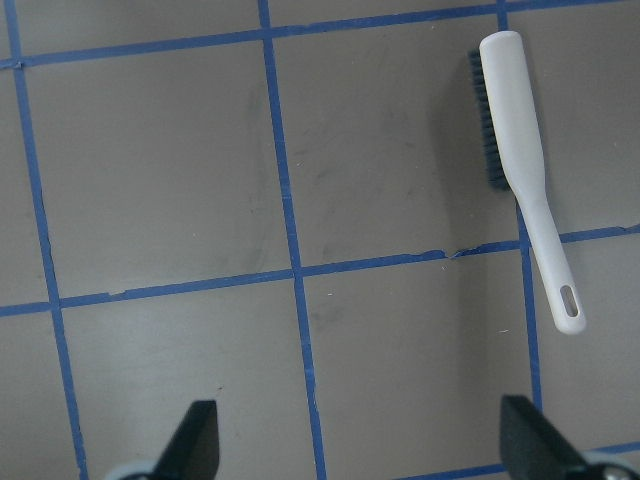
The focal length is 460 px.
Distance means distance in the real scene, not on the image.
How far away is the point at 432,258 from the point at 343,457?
0.231m

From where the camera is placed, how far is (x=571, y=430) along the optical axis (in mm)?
499

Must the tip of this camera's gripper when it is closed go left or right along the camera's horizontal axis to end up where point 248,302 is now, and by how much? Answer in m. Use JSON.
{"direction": "left", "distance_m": 0.090}

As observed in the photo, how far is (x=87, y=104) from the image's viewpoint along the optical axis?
452 mm

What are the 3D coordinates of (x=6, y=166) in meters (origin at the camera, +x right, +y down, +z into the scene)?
(-0.315, -0.070, 0.453)

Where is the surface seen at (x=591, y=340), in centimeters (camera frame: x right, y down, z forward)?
(28.4, 11.1, 49.3)

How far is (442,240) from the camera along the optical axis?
18.80 inches

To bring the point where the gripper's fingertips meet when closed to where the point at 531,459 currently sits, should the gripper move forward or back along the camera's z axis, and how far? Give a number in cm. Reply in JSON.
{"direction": "back", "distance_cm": 3.6}

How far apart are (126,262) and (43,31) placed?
23.7 centimetres

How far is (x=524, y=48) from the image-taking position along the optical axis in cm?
46.6

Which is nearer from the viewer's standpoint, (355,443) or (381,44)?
(381,44)

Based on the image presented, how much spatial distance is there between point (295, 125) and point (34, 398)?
38.7 centimetres

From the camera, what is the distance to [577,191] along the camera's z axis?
0.480 meters

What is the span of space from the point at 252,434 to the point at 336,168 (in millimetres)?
291

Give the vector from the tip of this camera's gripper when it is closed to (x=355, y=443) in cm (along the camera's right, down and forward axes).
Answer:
(2.0, 15.9, 33.0)

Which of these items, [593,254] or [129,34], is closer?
[129,34]

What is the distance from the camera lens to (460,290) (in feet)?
1.582

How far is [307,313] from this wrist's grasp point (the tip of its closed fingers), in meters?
0.320

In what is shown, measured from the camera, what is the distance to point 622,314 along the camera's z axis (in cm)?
49.2

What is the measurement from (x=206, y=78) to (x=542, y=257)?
14.12 inches

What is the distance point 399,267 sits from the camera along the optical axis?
0.478m

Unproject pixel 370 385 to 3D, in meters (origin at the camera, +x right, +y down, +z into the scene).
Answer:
(0.047, 0.156, 0.486)

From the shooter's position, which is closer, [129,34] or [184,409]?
[129,34]

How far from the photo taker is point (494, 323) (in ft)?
1.596

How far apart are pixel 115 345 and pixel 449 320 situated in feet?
1.133
